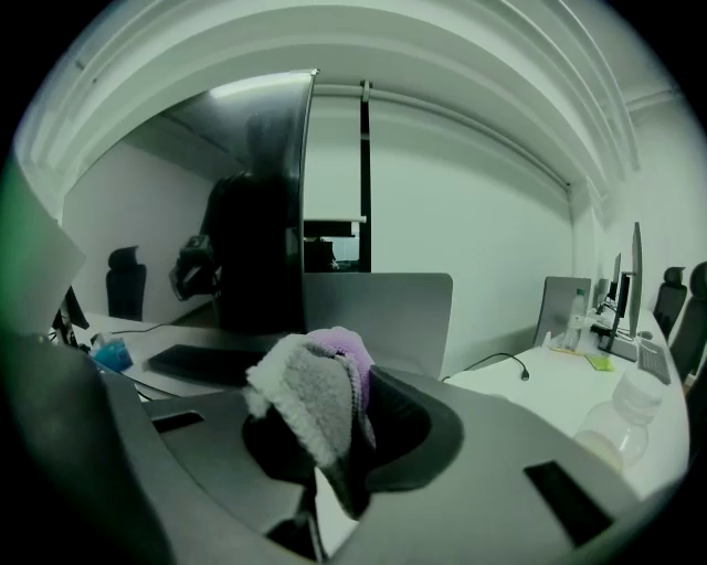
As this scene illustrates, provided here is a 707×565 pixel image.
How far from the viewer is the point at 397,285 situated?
0.27 metres

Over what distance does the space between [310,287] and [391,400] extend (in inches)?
8.04

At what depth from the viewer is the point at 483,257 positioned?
62.2 cm

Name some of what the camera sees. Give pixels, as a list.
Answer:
- cloth (314, 388)

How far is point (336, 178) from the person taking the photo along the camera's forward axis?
52.6 centimetres

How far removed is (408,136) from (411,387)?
2.701 feet

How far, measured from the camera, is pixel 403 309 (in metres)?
0.28

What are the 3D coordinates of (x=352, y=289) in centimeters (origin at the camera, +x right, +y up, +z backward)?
(-0.7, -0.8, -26.3)

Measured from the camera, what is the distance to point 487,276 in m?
0.63

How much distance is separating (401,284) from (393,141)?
61.9cm

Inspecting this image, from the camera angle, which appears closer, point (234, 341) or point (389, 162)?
point (234, 341)

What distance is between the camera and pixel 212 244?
4.65 inches

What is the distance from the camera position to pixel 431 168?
0.56 metres

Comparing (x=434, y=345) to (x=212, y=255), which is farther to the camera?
(x=434, y=345)

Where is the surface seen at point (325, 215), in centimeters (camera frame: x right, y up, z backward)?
(-10.6, 23.0, -52.9)

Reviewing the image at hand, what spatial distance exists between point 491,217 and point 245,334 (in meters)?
0.93

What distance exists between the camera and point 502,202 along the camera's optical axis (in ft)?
2.03
